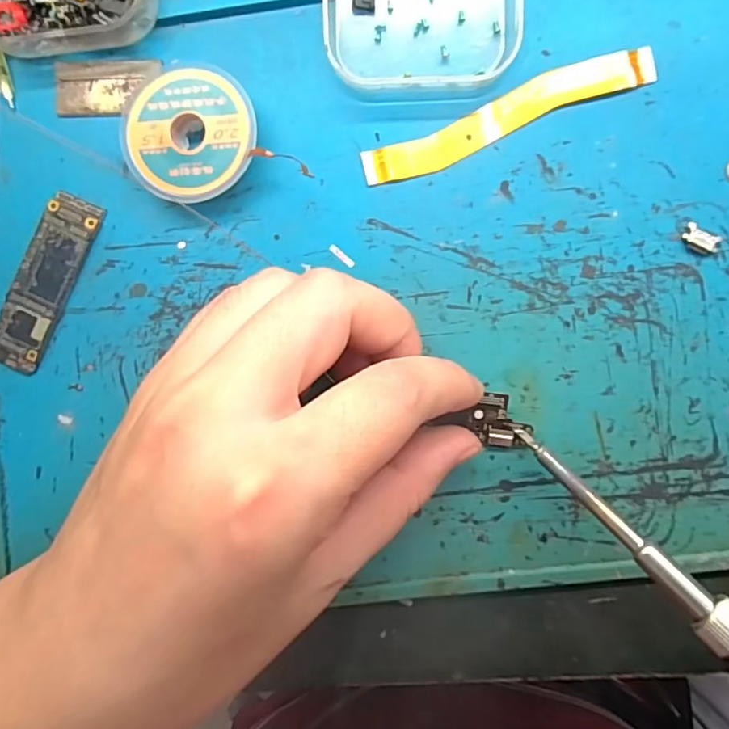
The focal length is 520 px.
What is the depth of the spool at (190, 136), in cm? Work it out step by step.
Edge pixels: (190, 66), (190, 205)
Actual size ≈ 4.7 cm
Apparent size = 205 - 66 = 139 px
Depth = focal length * actual size / apparent size = 520 * 4.7 / 139 = 17.6 cm
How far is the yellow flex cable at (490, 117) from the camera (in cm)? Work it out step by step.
Edge pixels: (364, 174), (652, 56)
Actual size ≈ 10.6 cm
Apparent size = sqrt((652 - 364)^2 + (174 - 56)^2) = 311 px
Depth = focal length * actual size / apparent size = 520 * 10.6 / 311 = 17.7 cm
